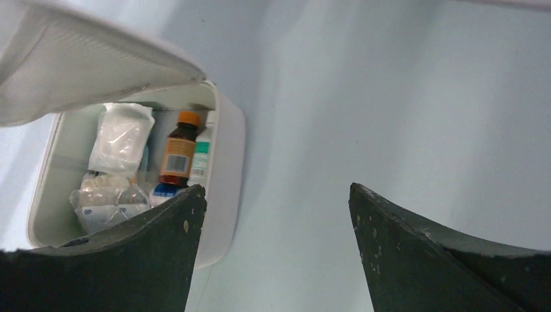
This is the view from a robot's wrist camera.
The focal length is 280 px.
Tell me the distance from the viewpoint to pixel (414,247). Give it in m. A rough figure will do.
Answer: 0.08 m
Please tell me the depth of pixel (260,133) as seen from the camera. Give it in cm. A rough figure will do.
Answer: 38 cm
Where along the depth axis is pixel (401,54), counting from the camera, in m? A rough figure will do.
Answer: 0.36 m
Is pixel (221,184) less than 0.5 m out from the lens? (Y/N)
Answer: Y
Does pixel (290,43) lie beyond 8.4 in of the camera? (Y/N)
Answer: Y
